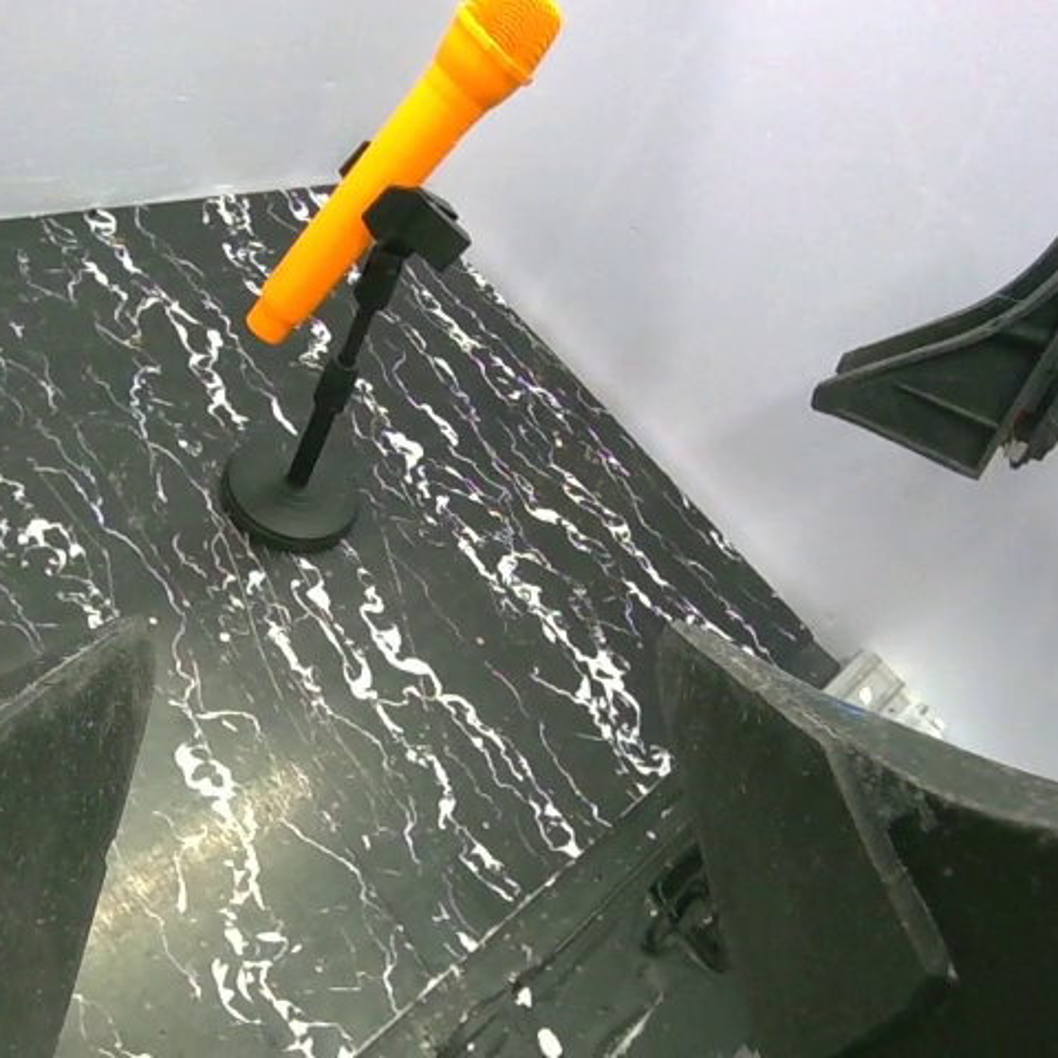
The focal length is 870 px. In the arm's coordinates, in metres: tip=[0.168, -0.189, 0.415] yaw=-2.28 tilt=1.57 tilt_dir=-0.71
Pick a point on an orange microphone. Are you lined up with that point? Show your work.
Orange microphone: pixel (411, 153)
Going straight down, the gripper lands at: (112, 1036)
Gap right in the picture ≈ 0.031 m
Gap up in the picture ≈ 0.354 m
Picture right, in the arm's axes = (cos(yaw), sin(yaw)) = (cos(-2.28), sin(-2.28)) = (-0.651, -0.759)
Picture up, in the arm's axes = (-sin(yaw), cos(yaw)) = (0.759, -0.651)
Move = gap right × picture right + gap up × picture up = 0.031 × (-0.651, -0.759) + 0.354 × (0.759, -0.651) = (0.249, -0.254) m
New position = tip + move = (0.168, -0.189) + (0.249, -0.254) = (0.417, -0.443) m
Length of the move = √(0.249² + (-0.254)²) = 0.356 m
Lined up (within 0.02 m)? 0.356 ≥ 0.02, so no
